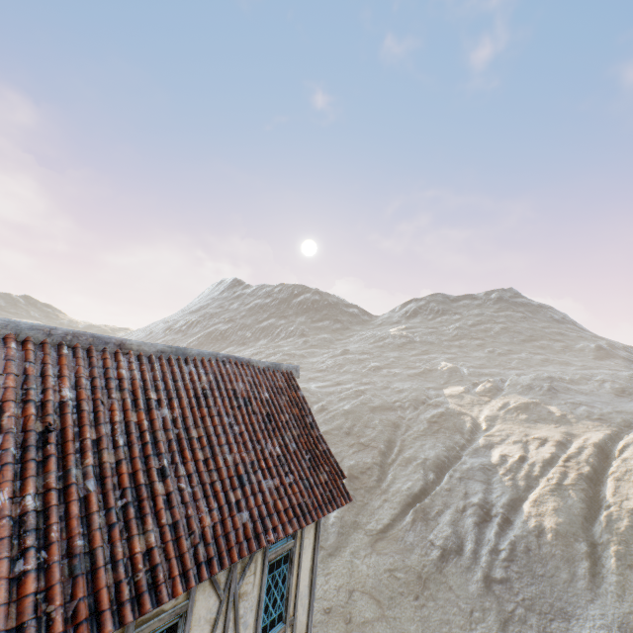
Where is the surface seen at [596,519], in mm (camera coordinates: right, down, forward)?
(20307, 14720, 22922)

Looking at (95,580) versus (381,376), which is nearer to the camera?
(95,580)

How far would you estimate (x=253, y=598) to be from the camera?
544 centimetres

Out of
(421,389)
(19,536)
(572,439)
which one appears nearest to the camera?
(19,536)

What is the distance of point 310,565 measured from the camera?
22.5 ft

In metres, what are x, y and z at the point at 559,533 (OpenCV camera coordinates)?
(16.54, 14.79, 21.56)

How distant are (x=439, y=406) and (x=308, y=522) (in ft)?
135

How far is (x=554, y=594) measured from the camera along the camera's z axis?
18516 mm

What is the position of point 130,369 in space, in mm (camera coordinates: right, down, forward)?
(-3247, 921, 5512)

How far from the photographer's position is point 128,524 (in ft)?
12.9

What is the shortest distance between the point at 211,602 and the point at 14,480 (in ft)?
10.7

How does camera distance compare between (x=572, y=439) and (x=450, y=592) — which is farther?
(x=572, y=439)

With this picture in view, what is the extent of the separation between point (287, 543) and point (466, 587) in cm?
2066

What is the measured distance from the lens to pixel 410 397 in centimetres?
4684

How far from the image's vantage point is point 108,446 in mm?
4434

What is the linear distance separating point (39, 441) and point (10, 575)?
4.56 feet

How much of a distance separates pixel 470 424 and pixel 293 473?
37685mm

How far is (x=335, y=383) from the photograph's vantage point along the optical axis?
55.0 m

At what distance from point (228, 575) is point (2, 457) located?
11.7 feet

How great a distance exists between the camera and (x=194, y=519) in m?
4.56

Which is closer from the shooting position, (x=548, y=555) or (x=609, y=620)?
(x=609, y=620)

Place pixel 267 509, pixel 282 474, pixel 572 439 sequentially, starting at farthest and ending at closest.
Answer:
1. pixel 572 439
2. pixel 282 474
3. pixel 267 509

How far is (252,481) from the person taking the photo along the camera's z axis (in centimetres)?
582
